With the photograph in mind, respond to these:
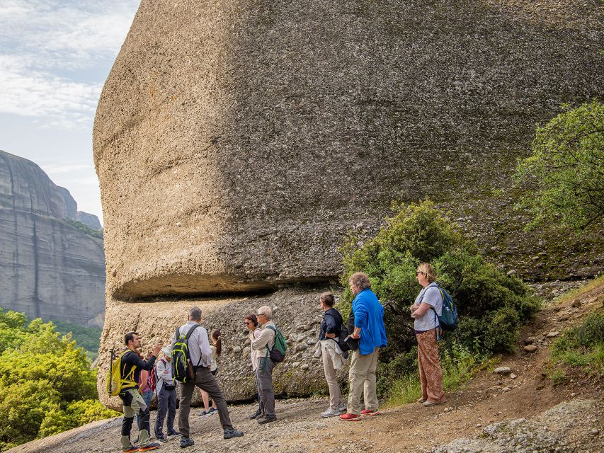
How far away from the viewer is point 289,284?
13311 millimetres

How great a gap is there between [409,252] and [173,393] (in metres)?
5.23

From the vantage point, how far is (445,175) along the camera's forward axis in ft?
45.8

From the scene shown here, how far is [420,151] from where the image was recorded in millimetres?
14261

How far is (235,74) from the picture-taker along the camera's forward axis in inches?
596

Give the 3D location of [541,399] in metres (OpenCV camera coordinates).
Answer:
(2.96, 2.14, 6.58)

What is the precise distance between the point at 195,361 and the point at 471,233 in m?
7.70

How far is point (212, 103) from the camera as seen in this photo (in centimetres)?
1509

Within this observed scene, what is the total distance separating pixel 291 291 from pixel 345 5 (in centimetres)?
898

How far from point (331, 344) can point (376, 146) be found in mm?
7308

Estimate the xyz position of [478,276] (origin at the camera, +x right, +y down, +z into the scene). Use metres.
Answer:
(3.17, 0.90, 9.54)

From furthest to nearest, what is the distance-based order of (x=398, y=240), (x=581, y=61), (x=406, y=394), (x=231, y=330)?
1. (x=581, y=61)
2. (x=231, y=330)
3. (x=398, y=240)
4. (x=406, y=394)

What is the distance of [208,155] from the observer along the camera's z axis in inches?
577

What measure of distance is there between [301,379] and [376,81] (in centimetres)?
852

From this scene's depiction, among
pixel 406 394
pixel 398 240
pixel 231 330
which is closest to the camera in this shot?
pixel 406 394

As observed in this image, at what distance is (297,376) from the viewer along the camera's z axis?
11375mm

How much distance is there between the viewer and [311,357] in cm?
1149

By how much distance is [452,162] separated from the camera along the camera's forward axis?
14.2m

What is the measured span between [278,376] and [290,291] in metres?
2.26

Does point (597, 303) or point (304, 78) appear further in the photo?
point (304, 78)

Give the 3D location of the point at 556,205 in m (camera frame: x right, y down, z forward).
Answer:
(3.98, -0.33, 8.33)
